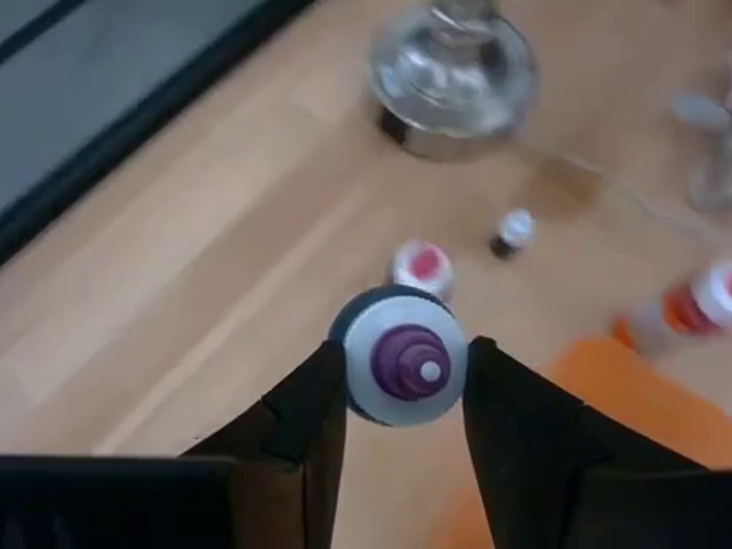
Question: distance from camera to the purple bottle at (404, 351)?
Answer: about 94 millimeters

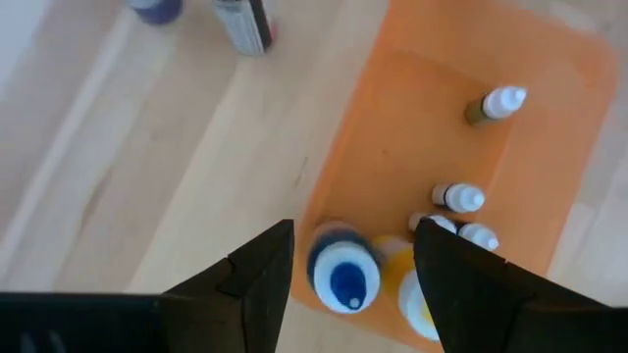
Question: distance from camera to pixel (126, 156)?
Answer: about 222 millimeters

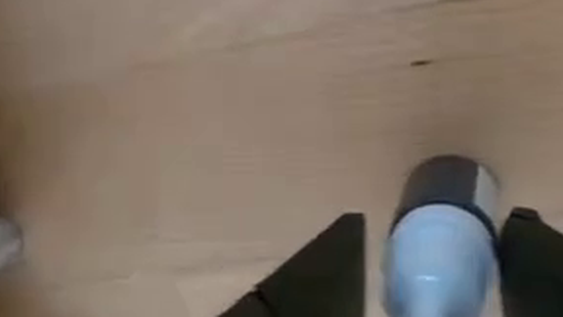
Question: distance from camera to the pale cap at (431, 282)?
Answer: about 89 millimeters

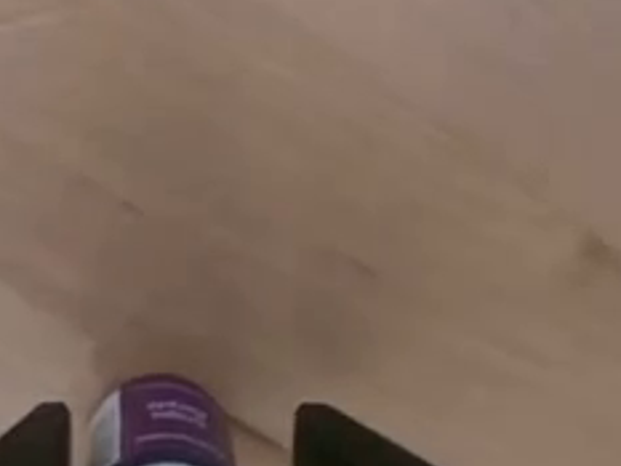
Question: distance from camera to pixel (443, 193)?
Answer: about 113 millimeters

